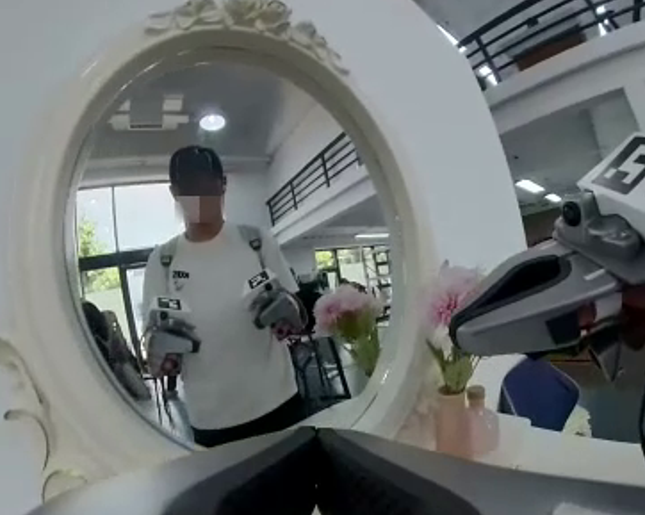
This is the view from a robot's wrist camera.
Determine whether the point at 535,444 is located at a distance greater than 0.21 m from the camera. yes
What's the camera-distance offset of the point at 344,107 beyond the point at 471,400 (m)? 0.067
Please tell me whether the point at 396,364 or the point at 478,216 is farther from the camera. point at 478,216
